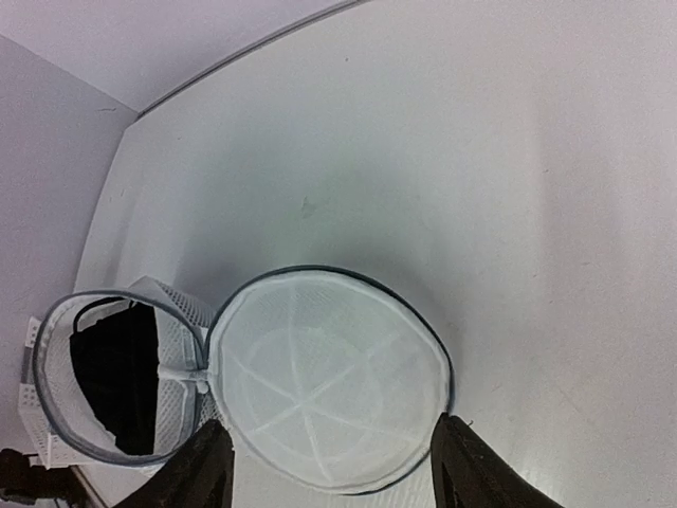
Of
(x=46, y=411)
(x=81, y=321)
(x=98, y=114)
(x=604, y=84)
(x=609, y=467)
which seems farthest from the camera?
(x=98, y=114)

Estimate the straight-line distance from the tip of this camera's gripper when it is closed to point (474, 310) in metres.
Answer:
0.14

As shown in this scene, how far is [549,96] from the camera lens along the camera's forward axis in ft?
0.69

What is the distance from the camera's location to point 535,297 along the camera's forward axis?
0.19 m

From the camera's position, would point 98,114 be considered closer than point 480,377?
No

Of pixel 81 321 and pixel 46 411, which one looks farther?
pixel 81 321

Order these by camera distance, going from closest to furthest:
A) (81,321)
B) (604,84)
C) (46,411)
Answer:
(604,84) → (46,411) → (81,321)

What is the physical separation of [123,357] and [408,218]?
0.24 metres

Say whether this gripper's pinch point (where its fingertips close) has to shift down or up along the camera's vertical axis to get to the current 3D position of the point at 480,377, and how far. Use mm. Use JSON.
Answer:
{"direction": "down", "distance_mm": 20}

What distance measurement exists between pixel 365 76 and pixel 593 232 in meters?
0.24

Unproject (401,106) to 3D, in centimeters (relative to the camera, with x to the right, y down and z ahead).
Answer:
(5.8, -12.4, 28.3)

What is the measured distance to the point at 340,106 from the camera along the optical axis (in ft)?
1.07

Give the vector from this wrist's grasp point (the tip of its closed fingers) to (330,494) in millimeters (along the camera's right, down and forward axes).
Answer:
(-1, 117, 123)

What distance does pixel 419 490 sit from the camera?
18.8 centimetres

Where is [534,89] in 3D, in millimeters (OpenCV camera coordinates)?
(148, -120, 218)

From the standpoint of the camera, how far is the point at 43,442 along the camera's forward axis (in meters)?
0.41

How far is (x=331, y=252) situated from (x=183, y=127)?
15.25 inches

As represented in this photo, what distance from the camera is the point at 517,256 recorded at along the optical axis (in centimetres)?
19.9

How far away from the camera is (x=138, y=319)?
250 mm

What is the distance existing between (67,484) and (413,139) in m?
0.73

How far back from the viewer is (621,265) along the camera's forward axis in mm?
161

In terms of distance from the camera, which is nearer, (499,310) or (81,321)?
(499,310)

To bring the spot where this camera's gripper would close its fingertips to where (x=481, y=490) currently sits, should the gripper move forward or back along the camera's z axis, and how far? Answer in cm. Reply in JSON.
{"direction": "back", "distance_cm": 3.1}

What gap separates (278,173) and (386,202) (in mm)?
128

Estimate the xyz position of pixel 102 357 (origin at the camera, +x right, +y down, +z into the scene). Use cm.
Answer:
(-18.7, 8.3, 24.8)

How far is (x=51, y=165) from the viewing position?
600 mm

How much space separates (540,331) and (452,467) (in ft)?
0.43
